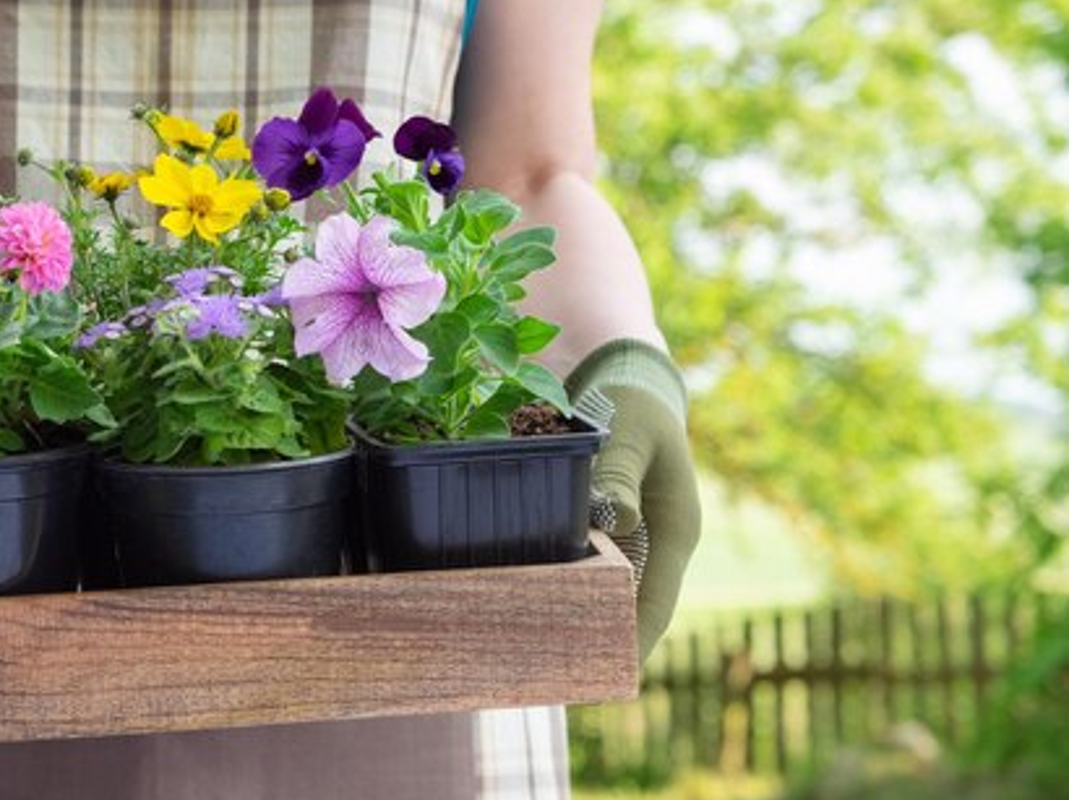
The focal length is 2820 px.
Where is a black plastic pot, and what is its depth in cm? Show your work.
Pixel: (228, 519)
Opposite edges: (113, 525), (348, 514)
Span in pixels = sqrt((348 - 113)^2 + (525 - 514)^2) = 235 px
True span ≈ 9.8 cm
Distance = focal length * true span / span in pixels = 2820 * 9.8 / 235 = 117.6 cm
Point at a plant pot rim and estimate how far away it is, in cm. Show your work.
Pixel: (217, 467)
Opposite edges: (97, 467), (353, 454)
Span in pixels = sqrt((353 - 97)^2 + (467 - 454)^2) = 256 px
True span ≈ 10.6 cm
Distance = focal length * true span / span in pixels = 2820 * 10.6 / 256 = 116.8 cm
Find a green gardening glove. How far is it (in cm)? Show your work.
Pixel: (642, 470)
Opposite edges: (621, 342), (647, 655)
Span in pixels = sqrt((647 - 621)^2 + (655 - 342)^2) = 314 px
True span ≈ 14.7 cm
Distance = focal length * true span / span in pixels = 2820 * 14.7 / 314 = 132.0 cm
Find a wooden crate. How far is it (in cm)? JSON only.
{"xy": [196, 652], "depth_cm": 116.2}
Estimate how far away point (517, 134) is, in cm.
152.7
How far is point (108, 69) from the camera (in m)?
1.46
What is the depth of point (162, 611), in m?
1.16
